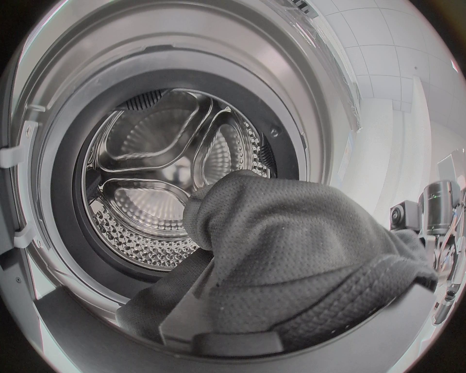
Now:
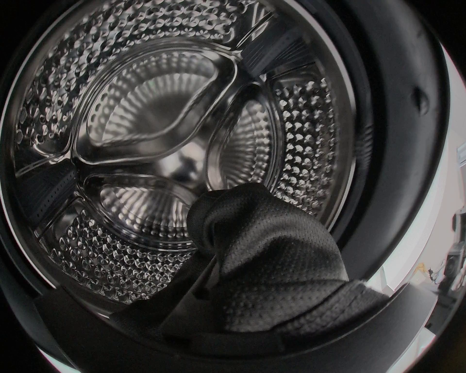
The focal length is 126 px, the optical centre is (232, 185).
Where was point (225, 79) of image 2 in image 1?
[204, 110]
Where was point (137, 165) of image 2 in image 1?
[144, 172]
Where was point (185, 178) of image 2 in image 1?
[179, 182]
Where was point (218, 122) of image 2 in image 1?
[200, 141]
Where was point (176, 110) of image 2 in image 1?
[170, 135]
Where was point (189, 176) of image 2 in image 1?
[182, 180]
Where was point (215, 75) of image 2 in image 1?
[197, 109]
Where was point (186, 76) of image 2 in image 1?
[177, 111]
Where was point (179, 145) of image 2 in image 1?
[173, 159]
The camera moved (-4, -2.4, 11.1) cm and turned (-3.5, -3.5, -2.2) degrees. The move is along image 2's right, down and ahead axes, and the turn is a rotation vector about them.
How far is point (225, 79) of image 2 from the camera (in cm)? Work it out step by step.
Match in image 1: (204, 110)
Lens distortion: too large to triangulate
Estimated depth: about 21.2 cm
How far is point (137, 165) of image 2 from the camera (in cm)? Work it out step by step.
Match in image 1: (144, 172)
Lens distortion: too large to triangulate
Estimated depth: about 19.6 cm
